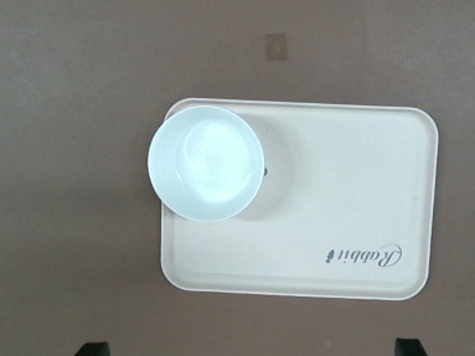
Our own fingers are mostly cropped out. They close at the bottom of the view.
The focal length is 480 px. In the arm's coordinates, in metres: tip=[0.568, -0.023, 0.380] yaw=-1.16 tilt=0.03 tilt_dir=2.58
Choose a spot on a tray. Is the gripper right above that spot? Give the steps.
Tray: at (356, 187)
Where the gripper would land: (286, 186)
Gap right in the image ≈ 0.080 m
Gap up in the image ≈ -0.002 m
Image right, in the arm's axes = (cos(yaw), sin(yaw)) = (cos(-1.16), sin(-1.16)) = (0.399, -0.917)
Image up, in the arm's axes = (-sin(yaw), cos(yaw)) = (0.917, 0.399)
Move = gap right × image right + gap up × image up = 0.080 × (0.399, -0.917) + (-0.002) × (0.917, 0.399) = (0.030, -0.074) m
New position = tip + move = (0.568, -0.023) + (0.030, -0.074) = (0.598, -0.097) m
Distance to move = √(0.030² + (-0.074)²) = 0.080 m
Lined up (within 0.02 m)? 0.080 ≥ 0.02, so no
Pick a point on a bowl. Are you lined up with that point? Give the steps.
Bowl: at (206, 163)
Where the gripper would land: (286, 186)
Gap right in the image ≈ -0.087 m
Gap up in the image ≈ 0.029 m
Image right, in the arm's axes = (cos(yaw), sin(yaw)) = (cos(-1.16), sin(-1.16)) = (0.399, -0.917)
Image up, in the arm's axes = (-sin(yaw), cos(yaw)) = (0.917, 0.399)
Move = gap right × image right + gap up × image up = -0.087 × (0.399, -0.917) + 0.029 × (0.917, 0.399) = (-0.008, 0.091) m
New position = tip + move = (0.568, -0.023) + (-0.008, 0.091) = (0.560, 0.068) m
Distance to move = √((-0.008)² + 0.091²) = 0.091 m
Lined up (within 0.02 m)? 0.091 ≥ 0.02, so no
